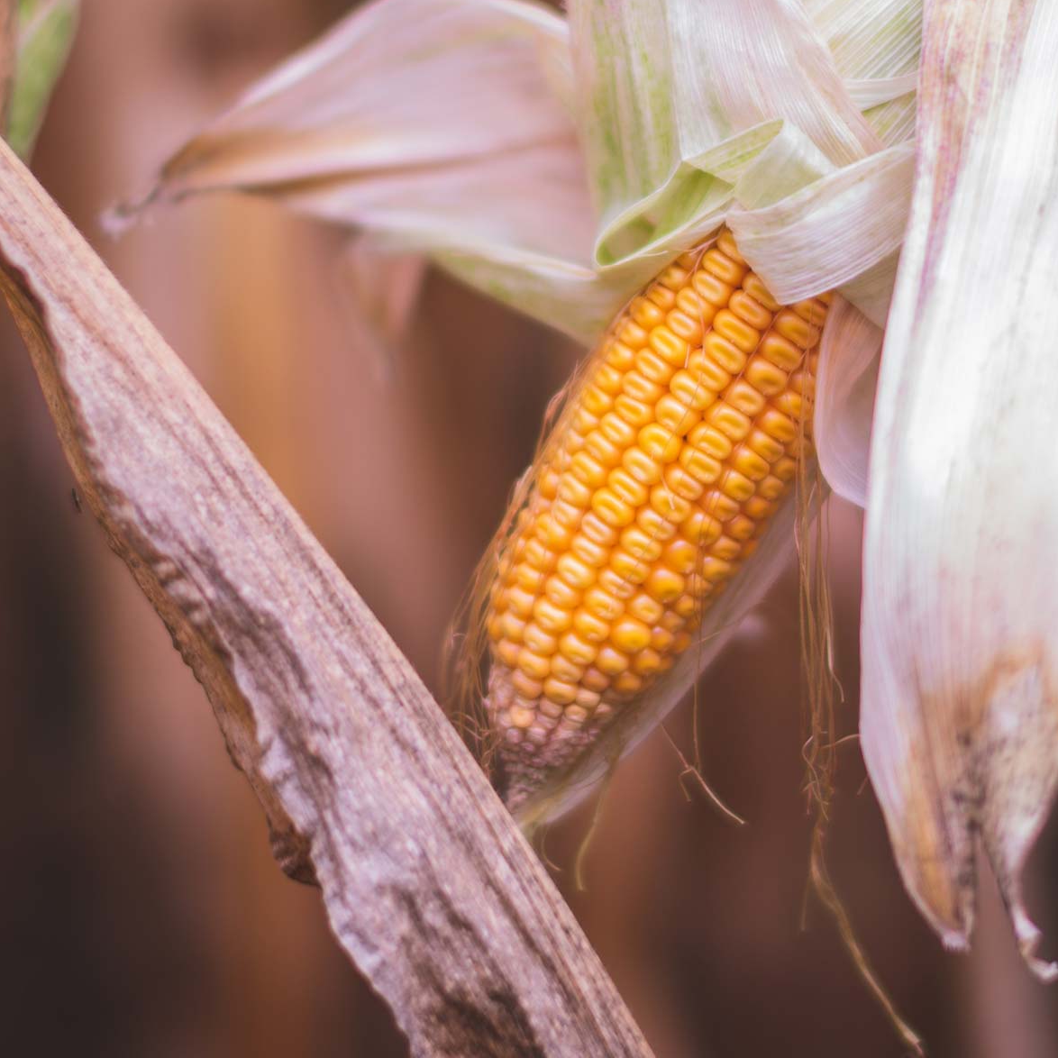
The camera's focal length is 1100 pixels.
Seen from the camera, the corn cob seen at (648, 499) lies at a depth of 23.2 centimetres.
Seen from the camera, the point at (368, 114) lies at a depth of 28.8 centimetres.
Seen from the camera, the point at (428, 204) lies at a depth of 29.1 centimetres.
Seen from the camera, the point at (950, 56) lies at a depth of 20.7 centimetres.
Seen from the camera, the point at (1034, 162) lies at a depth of 19.8 centimetres.
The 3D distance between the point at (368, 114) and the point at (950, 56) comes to 15.0 centimetres.
